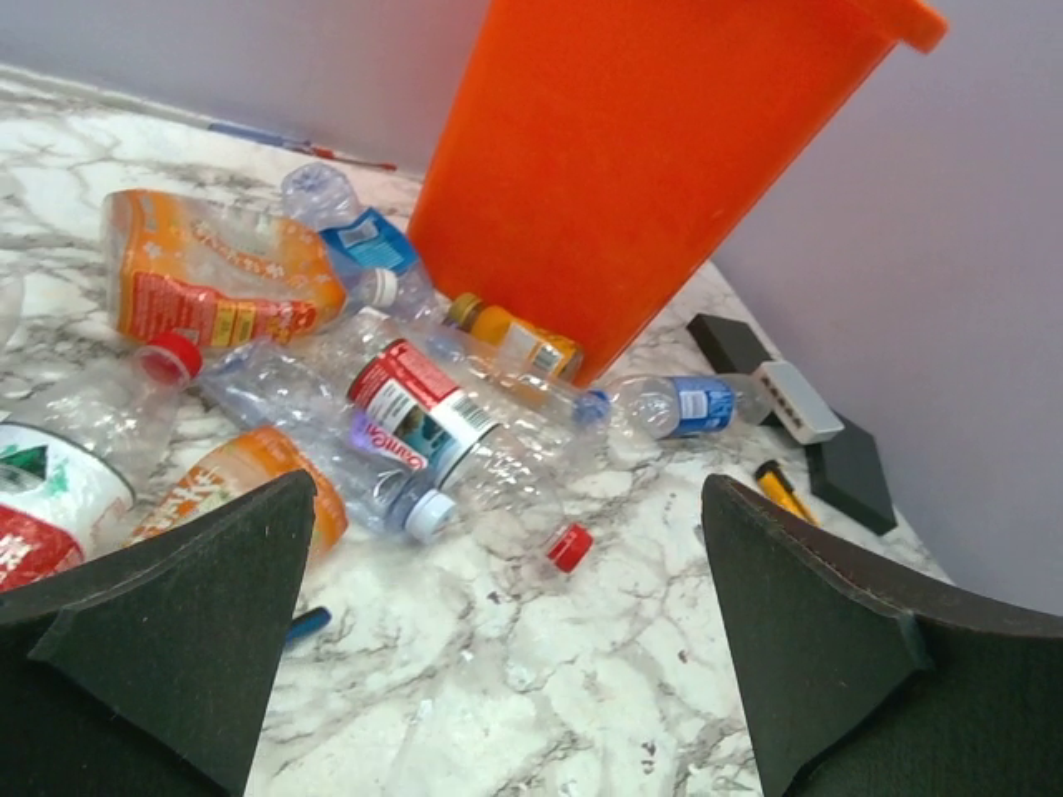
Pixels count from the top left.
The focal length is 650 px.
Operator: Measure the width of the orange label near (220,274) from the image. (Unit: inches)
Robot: 6 in
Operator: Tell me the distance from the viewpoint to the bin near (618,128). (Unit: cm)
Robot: 47 cm
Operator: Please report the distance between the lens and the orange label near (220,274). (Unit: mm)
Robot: 418 mm
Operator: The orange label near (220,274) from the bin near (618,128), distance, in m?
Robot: 0.30 m
